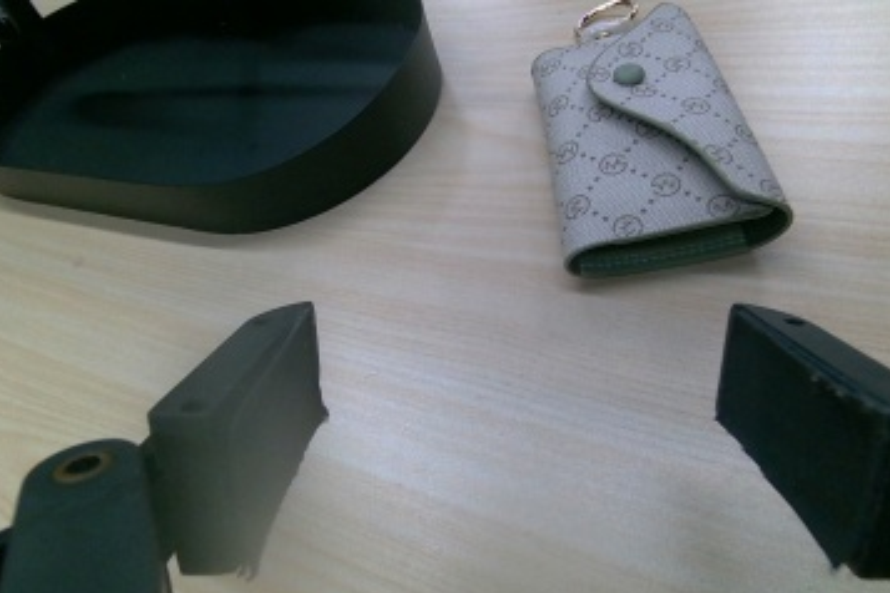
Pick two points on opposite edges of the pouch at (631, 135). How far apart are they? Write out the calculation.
True size ~ 6.1 cm
Opposite edges: (549, 151), (742, 114)
Size in pixels = sqrt((742 - 549)**2 + (151 - 114)**2) = 197 px
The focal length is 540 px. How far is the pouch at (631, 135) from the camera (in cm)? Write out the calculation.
Distance from the camera = focal length * true size / size in pixels = 540 * 6.1 / 197 = 16.7 cm
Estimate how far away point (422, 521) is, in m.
0.146
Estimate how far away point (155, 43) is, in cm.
34.6
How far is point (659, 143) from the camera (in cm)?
17.1
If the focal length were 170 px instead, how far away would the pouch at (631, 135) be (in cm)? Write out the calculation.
Distance from the camera = focal length * true size / size in pixels = 170 * 6.1 / 197 = 5.3 cm
